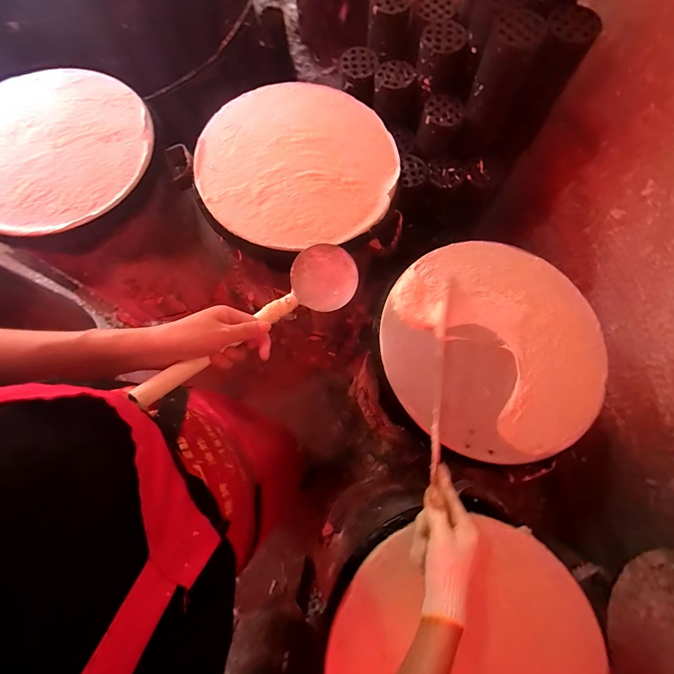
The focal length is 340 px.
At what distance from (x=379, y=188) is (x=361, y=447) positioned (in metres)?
0.937

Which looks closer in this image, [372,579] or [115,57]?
[372,579]

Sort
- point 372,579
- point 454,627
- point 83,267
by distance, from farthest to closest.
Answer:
point 83,267
point 372,579
point 454,627

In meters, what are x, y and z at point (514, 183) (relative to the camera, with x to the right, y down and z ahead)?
(0.581, -0.503, 1.098)

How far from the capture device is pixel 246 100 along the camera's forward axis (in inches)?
26.21

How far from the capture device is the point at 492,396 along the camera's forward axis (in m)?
0.529

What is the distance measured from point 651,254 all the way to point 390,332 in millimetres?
733

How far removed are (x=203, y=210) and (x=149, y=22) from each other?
0.843 m

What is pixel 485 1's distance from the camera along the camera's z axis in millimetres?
679

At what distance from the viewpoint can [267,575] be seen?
1165 mm

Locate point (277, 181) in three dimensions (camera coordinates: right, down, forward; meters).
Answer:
(-0.108, -0.283, 0.611)

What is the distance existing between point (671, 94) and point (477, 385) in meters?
0.764

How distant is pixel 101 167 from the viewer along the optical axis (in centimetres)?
62.3

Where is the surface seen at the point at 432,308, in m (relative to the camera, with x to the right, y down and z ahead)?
(0.161, -0.048, 0.564)

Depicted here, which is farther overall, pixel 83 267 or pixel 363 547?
pixel 83 267

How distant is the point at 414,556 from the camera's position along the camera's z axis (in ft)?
1.455

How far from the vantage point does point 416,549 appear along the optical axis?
0.445 metres

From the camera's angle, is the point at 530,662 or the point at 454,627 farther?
the point at 530,662

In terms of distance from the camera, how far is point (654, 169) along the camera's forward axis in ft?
2.494

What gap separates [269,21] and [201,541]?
1.660 metres

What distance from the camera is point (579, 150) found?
35.78 inches

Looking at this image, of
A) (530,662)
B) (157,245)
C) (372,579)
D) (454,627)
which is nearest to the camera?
(454,627)

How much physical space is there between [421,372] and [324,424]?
0.862m
